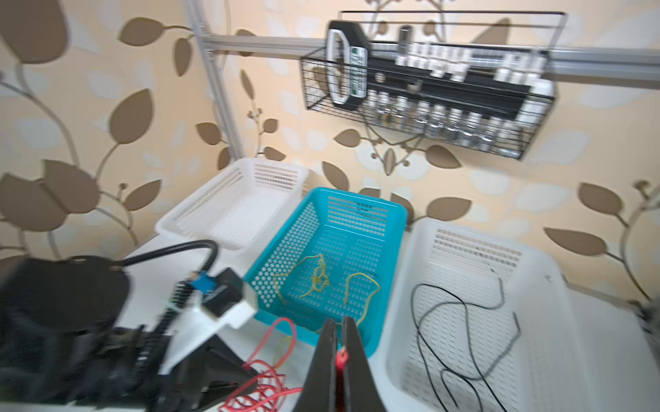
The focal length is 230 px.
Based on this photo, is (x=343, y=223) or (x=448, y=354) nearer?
(x=448, y=354)

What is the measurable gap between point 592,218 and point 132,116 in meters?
1.080

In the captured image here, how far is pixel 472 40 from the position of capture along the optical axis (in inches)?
16.03

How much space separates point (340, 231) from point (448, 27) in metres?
0.482

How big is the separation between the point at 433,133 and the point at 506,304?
14.73 inches

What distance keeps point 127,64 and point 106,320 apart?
0.668 metres

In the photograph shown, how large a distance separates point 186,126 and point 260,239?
18.57 inches

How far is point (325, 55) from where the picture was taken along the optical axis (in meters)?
0.399

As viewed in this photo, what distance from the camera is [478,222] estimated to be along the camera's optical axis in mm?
577

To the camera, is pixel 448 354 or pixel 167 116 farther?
pixel 167 116

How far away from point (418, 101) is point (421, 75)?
35 mm

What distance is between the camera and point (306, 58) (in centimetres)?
39.4

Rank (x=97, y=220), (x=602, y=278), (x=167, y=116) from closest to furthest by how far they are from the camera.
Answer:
(x=602, y=278)
(x=97, y=220)
(x=167, y=116)

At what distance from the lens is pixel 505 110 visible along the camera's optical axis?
0.297 metres

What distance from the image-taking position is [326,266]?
1.862ft

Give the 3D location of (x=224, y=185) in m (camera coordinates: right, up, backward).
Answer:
(-0.352, 0.042, -0.716)

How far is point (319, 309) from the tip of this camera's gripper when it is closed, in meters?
0.428

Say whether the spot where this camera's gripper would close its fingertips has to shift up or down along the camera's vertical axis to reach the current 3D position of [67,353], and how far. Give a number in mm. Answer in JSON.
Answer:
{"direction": "down", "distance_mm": 51}

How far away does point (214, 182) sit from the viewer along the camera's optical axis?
68.0 centimetres

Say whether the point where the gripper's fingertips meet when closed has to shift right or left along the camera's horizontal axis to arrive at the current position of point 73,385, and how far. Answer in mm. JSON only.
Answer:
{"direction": "left", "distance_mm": 208}

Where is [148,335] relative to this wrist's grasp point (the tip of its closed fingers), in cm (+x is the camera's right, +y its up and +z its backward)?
(-17.9, -7.0, -12.4)

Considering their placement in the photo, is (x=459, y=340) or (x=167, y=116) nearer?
(x=459, y=340)

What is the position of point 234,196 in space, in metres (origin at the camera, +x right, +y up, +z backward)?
(-0.336, 0.011, -0.748)

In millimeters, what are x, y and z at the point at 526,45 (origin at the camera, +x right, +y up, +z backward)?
(305, 236, -377)

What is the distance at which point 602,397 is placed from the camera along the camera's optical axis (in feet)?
1.205

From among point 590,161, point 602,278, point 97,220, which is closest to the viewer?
point 590,161

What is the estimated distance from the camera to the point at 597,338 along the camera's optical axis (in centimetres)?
43.1
